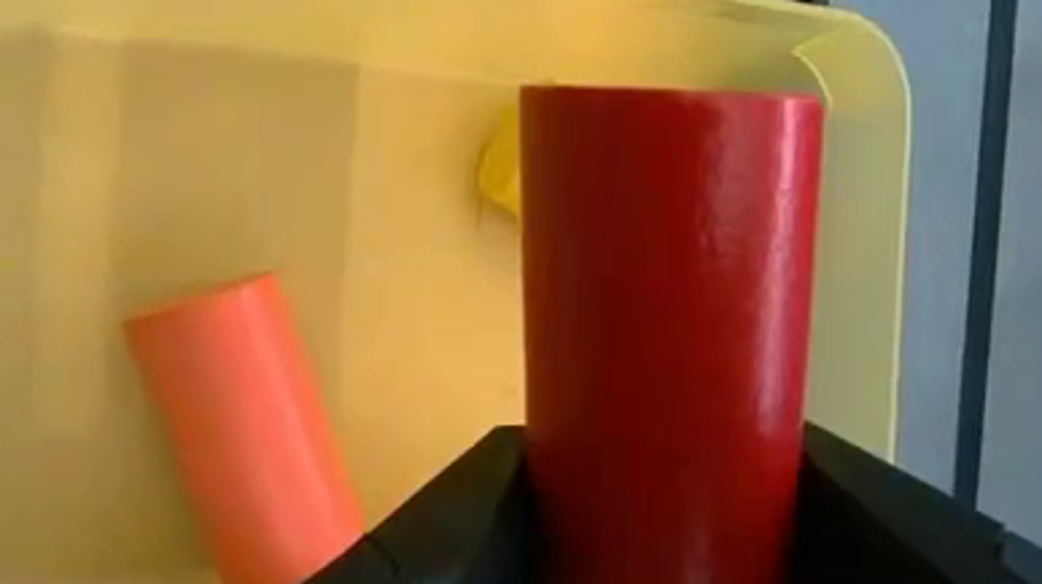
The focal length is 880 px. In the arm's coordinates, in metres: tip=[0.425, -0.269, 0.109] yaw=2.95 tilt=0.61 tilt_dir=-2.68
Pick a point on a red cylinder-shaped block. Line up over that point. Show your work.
Red cylinder-shaped block: pixel (671, 356)
Where the gripper would land: (380, 405)
Offset right in the picture ~ -0.014 m, after correcting for the viewing angle (in raw pixels, the point is right of the landing spot)
Offset up in the picture ~ 0.016 m
Picture right, in the arm's axes = (cos(yaw), sin(yaw)) = (cos(2.95), sin(2.95)) = (-0.982, 0.190)
Picture up, in the arm's axes = (-sin(yaw), cos(yaw)) = (-0.190, -0.982)
Move = offset right * picture right + offset up * picture up = -0.014 * (-0.982, 0.190) + 0.016 * (-0.190, -0.982) = (0.011, -0.018) m
Goal = tip + move = (0.425, -0.269) + (0.011, -0.018) = (0.436, -0.287) m
Distance to move = sqrt(0.011**2 + (-0.018)**2) = 0.021 m
Lined up before moving (within 0.02 m)? 0.021 >= 0.02, so no
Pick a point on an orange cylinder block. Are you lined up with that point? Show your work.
Orange cylinder block: pixel (251, 450)
Where the gripper would land: (380, 405)
Offset right in the picture ~ -0.034 m
Offset up in the picture ~ -0.005 m
Picture right, in the arm's axes = (cos(yaw), sin(yaw)) = (cos(2.95), sin(2.95)) = (-0.982, 0.190)
Picture up, in the arm's axes = (-sin(yaw), cos(yaw)) = (-0.190, -0.982)
Move = offset right * picture right + offset up * picture up = -0.034 * (-0.982, 0.190) + (-0.005) * (-0.190, -0.982) = (0.034, -0.002) m
Goal = tip + move = (0.425, -0.269) + (0.034, -0.002) = (0.459, -0.271) m
Distance to move = sqrt(0.034**2 + (-0.002)**2) = 0.034 m
Lined up (within 0.02 m)? 0.034 >= 0.02, so no
